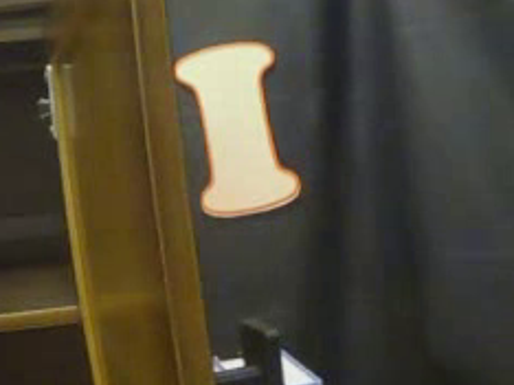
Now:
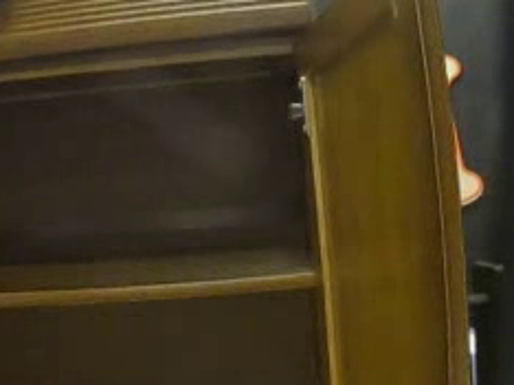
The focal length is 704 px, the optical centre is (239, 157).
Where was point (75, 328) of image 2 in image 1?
out of view
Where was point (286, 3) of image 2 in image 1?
out of view
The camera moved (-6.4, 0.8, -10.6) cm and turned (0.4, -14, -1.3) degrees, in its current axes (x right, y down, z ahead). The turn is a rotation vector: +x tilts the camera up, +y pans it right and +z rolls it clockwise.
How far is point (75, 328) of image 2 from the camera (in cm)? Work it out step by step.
In image 1: out of view, so can't triangulate
Depth by eye ≈ 95.0 cm
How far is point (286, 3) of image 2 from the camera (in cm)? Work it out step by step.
In image 1: out of view, so can't triangulate
Depth by eye ≈ 58.9 cm
